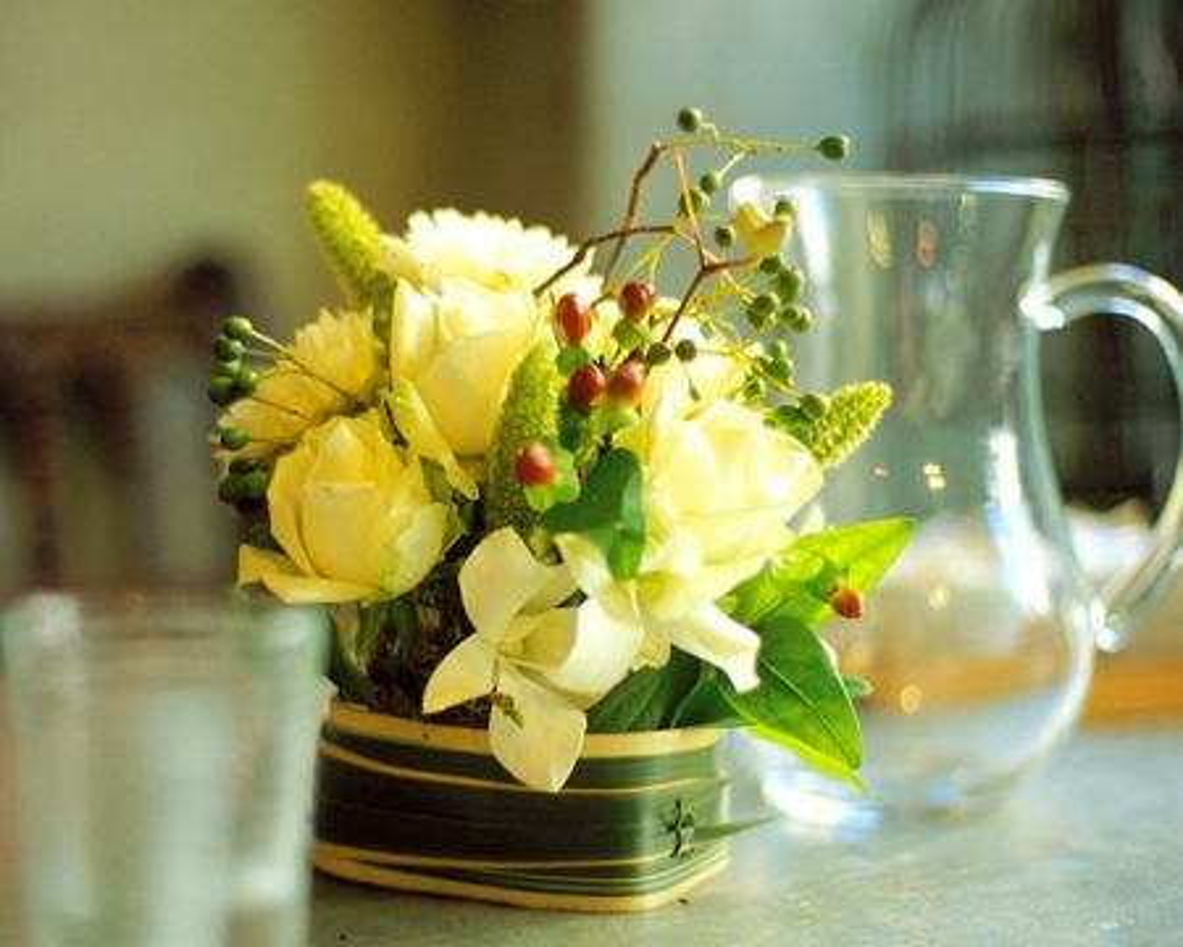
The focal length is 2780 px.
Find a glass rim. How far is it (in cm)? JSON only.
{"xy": [897, 185], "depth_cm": 102.9}
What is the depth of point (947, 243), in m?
1.043
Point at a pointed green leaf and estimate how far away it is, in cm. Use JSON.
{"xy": [818, 572], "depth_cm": 92.4}
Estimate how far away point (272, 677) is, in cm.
72.8
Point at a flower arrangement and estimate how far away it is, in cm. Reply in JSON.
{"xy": [558, 472], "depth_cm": 84.3}
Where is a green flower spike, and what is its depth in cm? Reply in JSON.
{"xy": [516, 435], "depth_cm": 86.9}
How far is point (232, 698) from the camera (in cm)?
71.8
